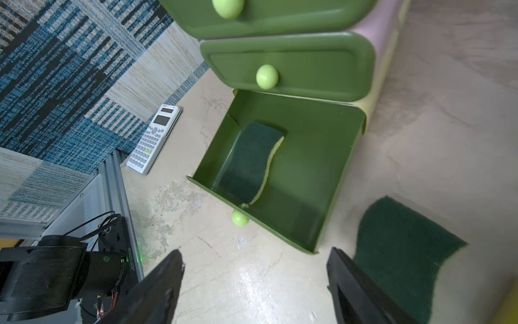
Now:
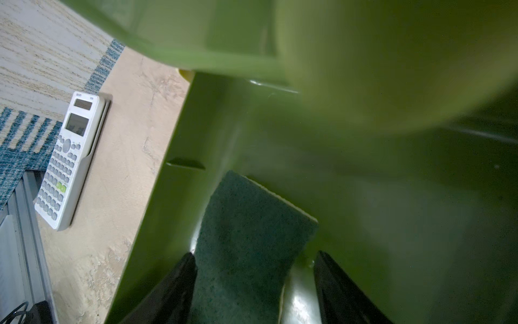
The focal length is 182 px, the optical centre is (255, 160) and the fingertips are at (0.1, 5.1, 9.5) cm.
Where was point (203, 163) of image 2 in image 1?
[238, 122]
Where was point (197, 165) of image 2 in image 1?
[237, 122]
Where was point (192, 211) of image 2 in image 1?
[230, 142]
